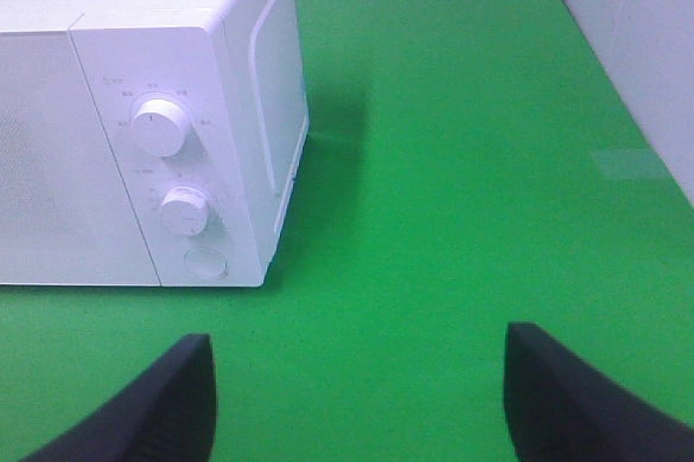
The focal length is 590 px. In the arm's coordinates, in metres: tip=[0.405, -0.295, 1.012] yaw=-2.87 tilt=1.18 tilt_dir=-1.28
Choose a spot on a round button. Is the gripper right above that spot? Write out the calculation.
Round button: at (204, 262)
Going straight down, the gripper lands: below the image
Gap right in the image ≈ -0.128 m
Gap up in the image ≈ 0.271 m
Image right, in the arm's axes = (cos(yaw), sin(yaw)) = (cos(-2.87), sin(-2.87)) = (-0.963, -0.268)
Image up, in the arm's axes = (-sin(yaw), cos(yaw)) = (0.268, -0.963)
Move = gap right × image right + gap up × image up = -0.128 × (-0.963, -0.268) + 0.271 × (0.268, -0.963) = (0.196, -0.227) m
Target = tip + move = (0.405, -0.295) + (0.196, -0.227) = (0.601, -0.522) m
Length of the move = √(0.196² + (-0.227)²) = 0.300 m
Lined up (within 0.02 m)? 0.300 ≥ 0.02, so no
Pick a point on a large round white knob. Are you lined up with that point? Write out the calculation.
Large round white knob: at (183, 205)
Going straight down, the gripper lands: below the image
Gap right in the image ≈ -0.127 m
Gap up in the image ≈ 0.262 m
Image right, in the arm's axes = (cos(yaw), sin(yaw)) = (cos(-2.87), sin(-2.87)) = (-0.963, -0.268)
Image up, in the arm's axes = (-sin(yaw), cos(yaw)) = (0.268, -0.963)
Move = gap right × image right + gap up × image up = -0.127 × (-0.963, -0.268) + 0.262 × (0.268, -0.963) = (0.193, -0.218) m
Target = tip + move = (0.405, -0.295) + (0.193, -0.218) = (0.598, -0.513) m
Length of the move = √(0.193² + (-0.218)²) = 0.291 m
Lined up (within 0.02 m)? 0.291 ≥ 0.02, so no
